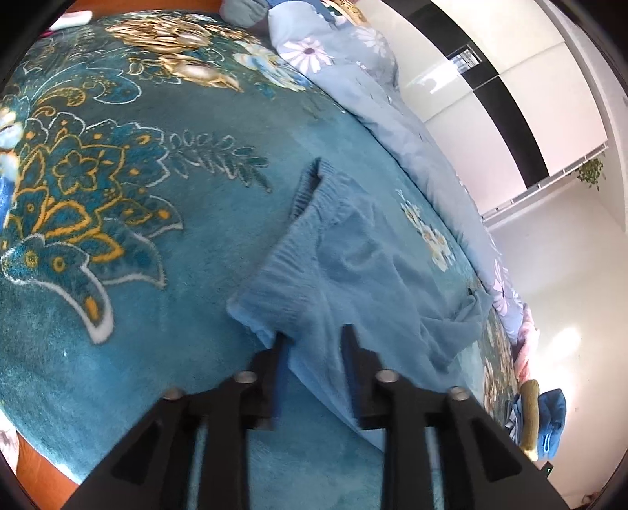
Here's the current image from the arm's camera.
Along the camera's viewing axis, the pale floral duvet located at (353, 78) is 18 in out.
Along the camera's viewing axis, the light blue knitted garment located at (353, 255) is 8 in out.
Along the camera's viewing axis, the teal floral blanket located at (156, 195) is 5 in out.
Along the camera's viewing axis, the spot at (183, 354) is 4 in out.
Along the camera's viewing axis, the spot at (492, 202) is 64 in out.
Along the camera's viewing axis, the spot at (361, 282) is 8 in out.
